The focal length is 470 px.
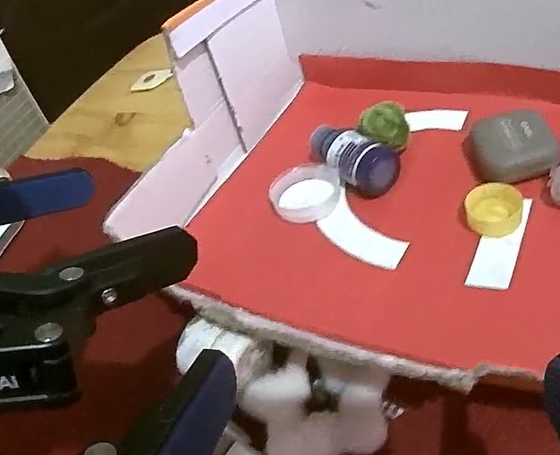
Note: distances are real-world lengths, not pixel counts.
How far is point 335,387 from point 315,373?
1.1 cm

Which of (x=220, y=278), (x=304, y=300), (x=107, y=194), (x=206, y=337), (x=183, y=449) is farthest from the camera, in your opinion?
(x=107, y=194)

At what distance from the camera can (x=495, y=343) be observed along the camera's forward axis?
17.4cm

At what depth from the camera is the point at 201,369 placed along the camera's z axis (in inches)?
3.95

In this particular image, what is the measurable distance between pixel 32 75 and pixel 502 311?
4.293 feet

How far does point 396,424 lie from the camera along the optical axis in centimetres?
17.4

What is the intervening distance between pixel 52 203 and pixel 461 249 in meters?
0.19

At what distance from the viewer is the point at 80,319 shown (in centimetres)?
10.7

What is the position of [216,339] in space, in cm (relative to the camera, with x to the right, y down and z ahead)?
(-2.7, 4.5, 19.0)

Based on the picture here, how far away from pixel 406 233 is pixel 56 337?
18.4cm

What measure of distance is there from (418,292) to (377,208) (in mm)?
62

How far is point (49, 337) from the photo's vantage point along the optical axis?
90 millimetres

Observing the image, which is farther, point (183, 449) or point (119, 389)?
point (119, 389)

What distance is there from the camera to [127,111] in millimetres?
459

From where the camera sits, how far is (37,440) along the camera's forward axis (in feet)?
0.74

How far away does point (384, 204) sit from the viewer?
0.833ft

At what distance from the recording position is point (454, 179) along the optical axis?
250 millimetres

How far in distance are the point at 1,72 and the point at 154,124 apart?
0.89 m

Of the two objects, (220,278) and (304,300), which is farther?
(220,278)

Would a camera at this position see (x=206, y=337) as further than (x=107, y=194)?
No

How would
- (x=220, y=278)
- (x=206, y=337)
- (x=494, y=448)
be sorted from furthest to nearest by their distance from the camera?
(x=220, y=278) > (x=206, y=337) > (x=494, y=448)

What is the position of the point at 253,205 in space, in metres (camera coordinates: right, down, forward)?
(-0.016, -0.013, 0.285)

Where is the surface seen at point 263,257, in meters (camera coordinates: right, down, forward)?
(-0.009, 0.016, 0.252)
